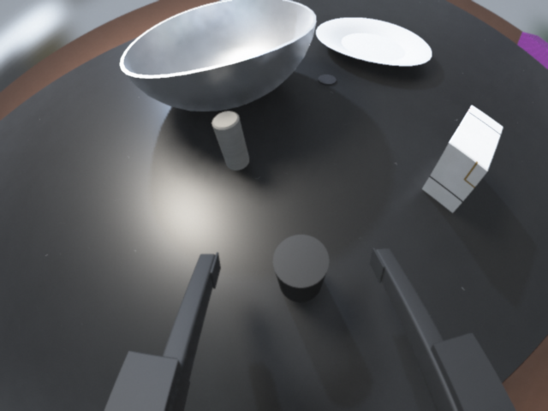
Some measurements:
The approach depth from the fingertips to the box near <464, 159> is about 0.026m.
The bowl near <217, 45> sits 0.299m from the gripper's fingertips.
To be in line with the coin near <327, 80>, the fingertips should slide 0.048m right.
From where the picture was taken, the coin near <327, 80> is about 0.267m away.
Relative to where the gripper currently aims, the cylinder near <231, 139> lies 0.042m left and 0.049m up.
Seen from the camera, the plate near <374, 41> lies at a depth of 0.315m.
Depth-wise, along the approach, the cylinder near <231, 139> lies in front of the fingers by 0.073m.
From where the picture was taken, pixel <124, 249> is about 0.184m away.
